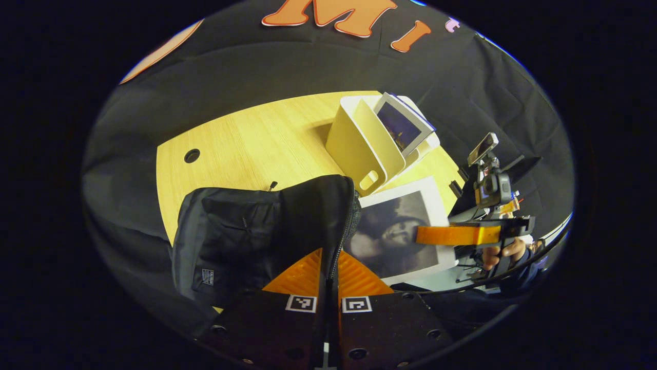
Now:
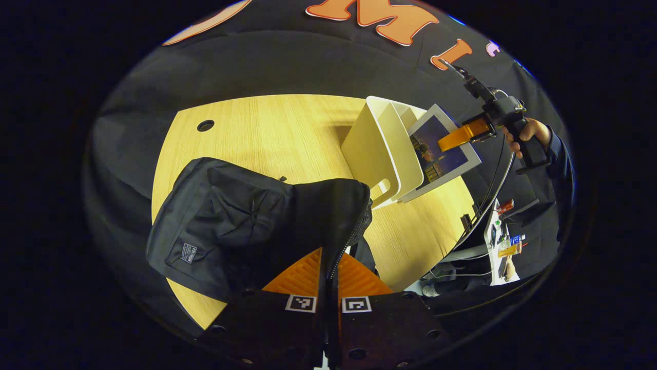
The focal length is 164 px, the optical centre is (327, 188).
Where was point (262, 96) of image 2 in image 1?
[236, 113]
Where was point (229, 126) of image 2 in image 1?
[215, 151]
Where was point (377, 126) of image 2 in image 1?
[354, 124]
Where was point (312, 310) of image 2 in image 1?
on the gripper
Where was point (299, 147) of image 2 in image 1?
[288, 156]
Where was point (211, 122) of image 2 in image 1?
[196, 151]
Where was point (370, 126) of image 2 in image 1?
[348, 125]
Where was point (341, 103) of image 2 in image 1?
[314, 103]
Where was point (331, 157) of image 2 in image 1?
[320, 159]
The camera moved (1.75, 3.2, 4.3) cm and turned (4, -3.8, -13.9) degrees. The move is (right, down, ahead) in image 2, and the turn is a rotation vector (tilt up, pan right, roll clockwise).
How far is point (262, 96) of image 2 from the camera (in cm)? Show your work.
Match in image 1: (236, 113)
Lens distortion: too large to triangulate
Depth ≈ 47.4 cm
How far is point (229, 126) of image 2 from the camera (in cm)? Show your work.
Match in image 1: (215, 151)
Lens distortion: too large to triangulate
Depth ≈ 38.9 cm
